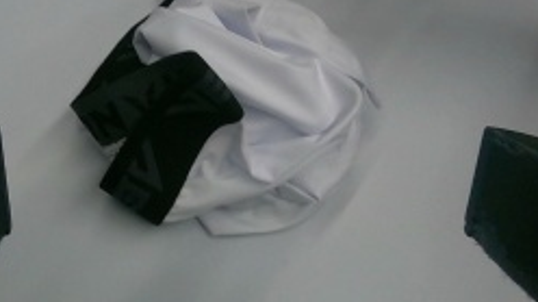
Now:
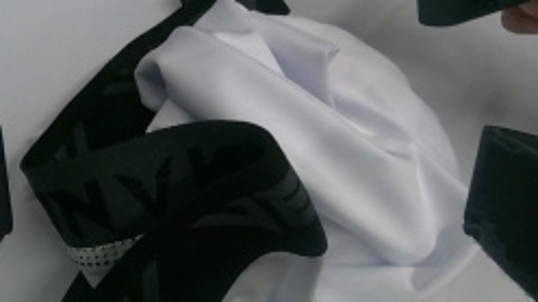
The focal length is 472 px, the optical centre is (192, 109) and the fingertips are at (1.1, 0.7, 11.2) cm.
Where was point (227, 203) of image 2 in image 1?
[180, 96]
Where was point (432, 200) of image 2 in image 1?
[332, 93]
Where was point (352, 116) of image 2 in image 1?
[277, 47]
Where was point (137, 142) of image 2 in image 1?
[133, 75]
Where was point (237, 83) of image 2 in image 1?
[189, 35]
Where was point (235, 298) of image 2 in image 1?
[203, 161]
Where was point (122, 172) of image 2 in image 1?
[126, 94]
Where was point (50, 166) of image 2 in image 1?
[86, 97]
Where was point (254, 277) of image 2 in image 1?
[213, 146]
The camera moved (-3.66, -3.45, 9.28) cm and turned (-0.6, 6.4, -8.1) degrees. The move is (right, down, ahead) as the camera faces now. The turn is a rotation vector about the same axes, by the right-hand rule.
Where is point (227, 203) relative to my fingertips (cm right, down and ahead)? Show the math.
Match in image 1: (180, 96)
Lens distortion: small
Without the rotation = (180, 96) rotated by (0.6, -6.4, 8.1) degrees = (129, 86)
Parallax in y = 86 - 203 = -117 px
Pixels from centre = 86 - 109 = -23 px
Depth = (focal length × move down - pixels from centre × move ahead) / parallax = (472 × (-3.45) - (-23) × 9.28) / (-117) = (-1628.4 - (-213.44)) / (-117) = -1414.96 / (-117) = 12.1 cm
Right of the camera = (x - centre x) × depth / focal length = (227 - 192) × 12.1 / 472 = 0.9 cm
Down from the camera = (y - centre y) × depth / focal length = (203 - 109) × 12.1 / 472 = 2.4 cm
From the fingertips = (right, down, depth) - fingertips = (0.9, 2.4, 12.1) - (1.1, 0.7, 11.2) = (-0.2, 1.7, 0.9) cm
Between the fingers? no
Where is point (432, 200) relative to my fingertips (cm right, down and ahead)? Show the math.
Match in image 1: (332, 93)
Lens distortion: small
Without the rotation = (332, 93) rotated by (0.6, -6.4, 8.1) degrees = (278, 104)
Parallax in x = 278 - 432 = -154 px
Pixels from centre = 278 - 192 = 86 px
Depth = (focal length × move right - pixels from centre × move ahead) / parallax = (472 × (-3.66) - 86 × 9.28) / (-154) = (-1727.52 - 798.08) / (-154) = -2525.6 / (-154) = 16.4 cm
Right of the camera = (x - centre x) × depth / focal length = (432 - 192) × 16.4 / 472 = 8.3 cm
Down from the camera = (y - centre y) × depth / focal length = (200 - 109) × 16.4 / 472 = 3.2 cm
From the fingertips = (right, down, depth) - fingertips = (8.3, 3.2, 16.4) - (1.1, 0.7, 11.2) = (7.2, 2.5, 5.2) cm
Between the fingers? no
